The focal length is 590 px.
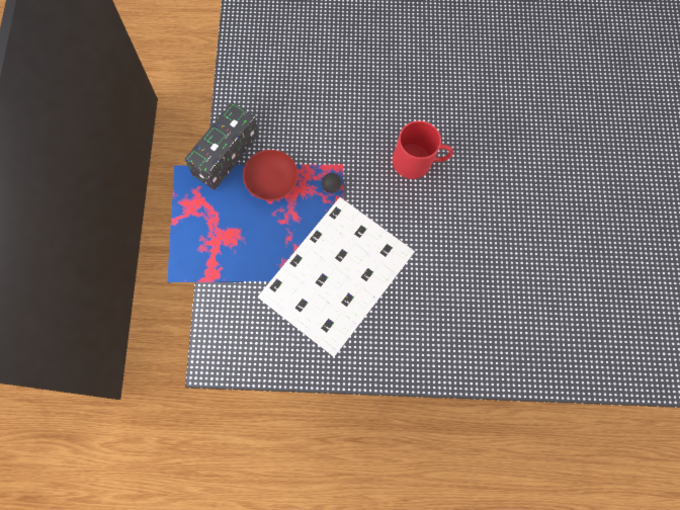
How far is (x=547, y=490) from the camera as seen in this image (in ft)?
6.076

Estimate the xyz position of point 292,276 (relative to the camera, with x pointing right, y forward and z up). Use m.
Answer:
(-0.104, 1.300, -0.048)

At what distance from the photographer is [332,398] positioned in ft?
6.206

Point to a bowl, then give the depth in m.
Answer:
(270,174), 1.361 m

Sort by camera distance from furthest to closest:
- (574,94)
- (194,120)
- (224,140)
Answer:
(194,120) > (574,94) > (224,140)

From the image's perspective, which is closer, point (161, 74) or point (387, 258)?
point (387, 258)

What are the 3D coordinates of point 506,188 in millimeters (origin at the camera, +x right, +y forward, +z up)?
(383, 1388, 153)

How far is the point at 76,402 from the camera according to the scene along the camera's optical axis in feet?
6.046

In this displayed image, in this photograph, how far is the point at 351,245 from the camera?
1.328 metres

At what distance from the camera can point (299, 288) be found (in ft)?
4.243

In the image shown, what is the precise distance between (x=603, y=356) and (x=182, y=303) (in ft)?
4.172

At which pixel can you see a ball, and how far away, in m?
(331, 182), 1.319 m

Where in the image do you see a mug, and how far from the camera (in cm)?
(420, 146), 140.2 cm

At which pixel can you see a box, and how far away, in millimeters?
(223,146), 1278 millimeters

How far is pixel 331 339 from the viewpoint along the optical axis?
1.266 metres

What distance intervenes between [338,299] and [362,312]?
0.060 metres

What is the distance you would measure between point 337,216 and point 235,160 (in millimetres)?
268

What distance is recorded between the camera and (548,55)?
4.902 ft

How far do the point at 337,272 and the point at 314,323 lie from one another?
124 mm

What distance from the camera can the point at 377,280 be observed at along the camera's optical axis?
1.308m

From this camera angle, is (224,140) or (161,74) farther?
(161,74)
